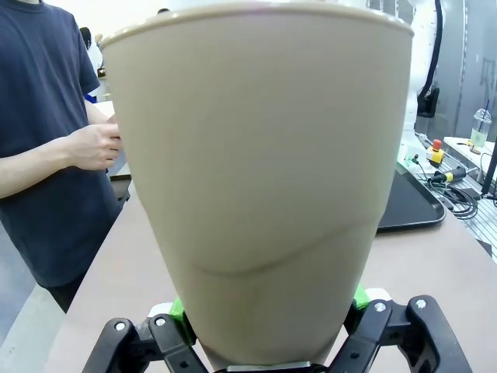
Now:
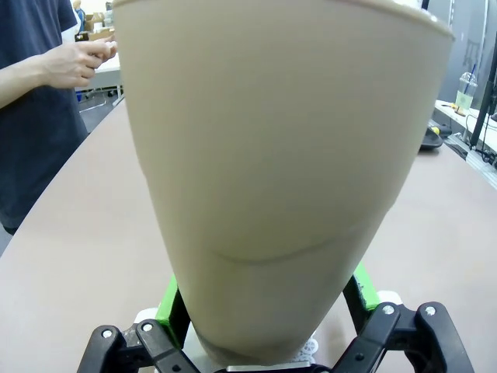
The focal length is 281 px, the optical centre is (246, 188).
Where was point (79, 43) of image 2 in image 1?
[101, 128]
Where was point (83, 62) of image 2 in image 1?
[106, 147]
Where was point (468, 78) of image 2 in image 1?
[482, 115]
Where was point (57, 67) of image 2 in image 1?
[82, 152]
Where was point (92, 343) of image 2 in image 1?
on the gripper
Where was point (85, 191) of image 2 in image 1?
[120, 288]
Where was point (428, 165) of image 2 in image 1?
[428, 246]
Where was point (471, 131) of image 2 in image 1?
[485, 171]
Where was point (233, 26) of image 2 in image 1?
out of view
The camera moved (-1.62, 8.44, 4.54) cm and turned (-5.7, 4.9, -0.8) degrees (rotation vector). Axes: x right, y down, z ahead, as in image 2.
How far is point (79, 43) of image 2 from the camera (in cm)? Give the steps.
Same point in image 1: (101, 128)
Lens distortion: too large to triangulate
Depth ≈ 35.8 cm
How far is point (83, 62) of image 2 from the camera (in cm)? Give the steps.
Same point in image 1: (106, 147)
Lens distortion: too large to triangulate
Depth ≈ 36.9 cm
